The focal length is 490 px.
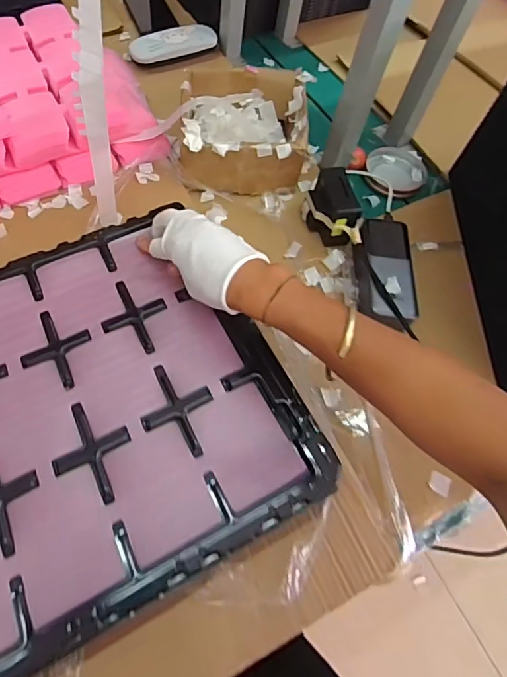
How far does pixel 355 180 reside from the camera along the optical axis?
723 mm

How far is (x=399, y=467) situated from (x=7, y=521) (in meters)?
0.365

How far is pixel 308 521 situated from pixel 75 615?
21.1 cm

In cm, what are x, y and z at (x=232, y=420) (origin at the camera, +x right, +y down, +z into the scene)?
(-2.1, 6.7, 47.4)

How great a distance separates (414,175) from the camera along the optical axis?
732 millimetres

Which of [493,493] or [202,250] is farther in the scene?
[202,250]

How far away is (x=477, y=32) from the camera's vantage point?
2.993 ft

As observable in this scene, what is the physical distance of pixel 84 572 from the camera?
16.35 inches

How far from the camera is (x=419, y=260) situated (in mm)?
670

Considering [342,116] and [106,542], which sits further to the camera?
[342,116]

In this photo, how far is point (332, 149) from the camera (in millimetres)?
671

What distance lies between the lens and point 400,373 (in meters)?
0.388

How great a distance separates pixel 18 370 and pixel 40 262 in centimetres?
11.9

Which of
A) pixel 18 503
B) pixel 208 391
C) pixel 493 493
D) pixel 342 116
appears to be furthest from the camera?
pixel 342 116

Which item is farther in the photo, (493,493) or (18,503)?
(18,503)

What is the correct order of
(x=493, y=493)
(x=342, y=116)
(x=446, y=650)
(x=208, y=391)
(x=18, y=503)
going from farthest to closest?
(x=446, y=650)
(x=342, y=116)
(x=208, y=391)
(x=18, y=503)
(x=493, y=493)

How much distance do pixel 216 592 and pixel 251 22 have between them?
89.5 centimetres

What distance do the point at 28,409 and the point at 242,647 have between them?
260 mm

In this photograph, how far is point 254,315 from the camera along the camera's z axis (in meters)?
0.436

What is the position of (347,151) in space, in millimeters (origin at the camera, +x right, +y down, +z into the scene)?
(131, -263, 662)

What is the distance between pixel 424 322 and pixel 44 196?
0.517 m

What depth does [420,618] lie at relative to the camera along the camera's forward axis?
126.4cm

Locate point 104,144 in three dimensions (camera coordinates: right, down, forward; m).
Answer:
(-0.163, -0.213, 0.495)
